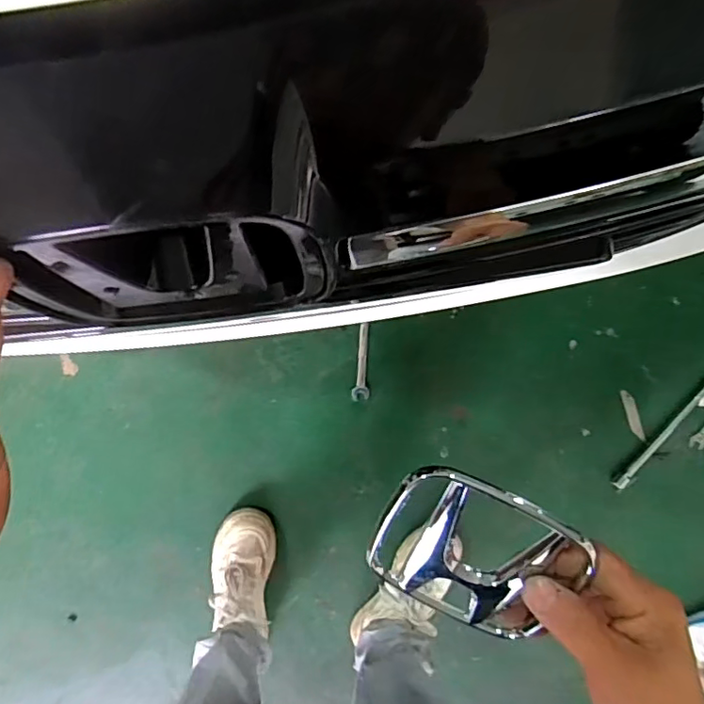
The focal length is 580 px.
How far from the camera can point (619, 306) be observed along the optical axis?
953mm

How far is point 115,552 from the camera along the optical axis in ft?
3.409

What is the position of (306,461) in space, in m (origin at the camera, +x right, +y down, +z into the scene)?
(-0.080, 0.196, 1.023)

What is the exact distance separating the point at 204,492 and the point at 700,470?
0.855 m

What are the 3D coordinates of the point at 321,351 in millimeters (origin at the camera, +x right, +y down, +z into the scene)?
(-51, 1, 978)

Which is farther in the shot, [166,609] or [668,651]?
[166,609]

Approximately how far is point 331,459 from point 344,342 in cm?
21.3

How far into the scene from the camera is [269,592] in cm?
102.8

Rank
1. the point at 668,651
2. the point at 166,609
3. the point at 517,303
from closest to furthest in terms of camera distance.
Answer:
the point at 668,651 → the point at 517,303 → the point at 166,609

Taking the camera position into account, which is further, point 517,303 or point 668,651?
point 517,303

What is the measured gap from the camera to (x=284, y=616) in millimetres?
1027

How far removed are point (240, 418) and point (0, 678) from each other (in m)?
0.645

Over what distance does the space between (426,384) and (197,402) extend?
403 mm

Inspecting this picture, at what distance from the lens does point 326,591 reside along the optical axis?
1038mm

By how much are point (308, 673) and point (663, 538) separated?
0.667m

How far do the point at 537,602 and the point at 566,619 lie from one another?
0.054 ft

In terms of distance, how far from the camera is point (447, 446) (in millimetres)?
986

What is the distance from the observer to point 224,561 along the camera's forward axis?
0.985 metres

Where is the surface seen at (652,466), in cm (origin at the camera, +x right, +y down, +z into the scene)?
(51.3, 19.6, 96.6)

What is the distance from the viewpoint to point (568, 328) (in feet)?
3.193

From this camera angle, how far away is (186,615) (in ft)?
3.461

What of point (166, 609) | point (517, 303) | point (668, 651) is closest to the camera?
point (668, 651)
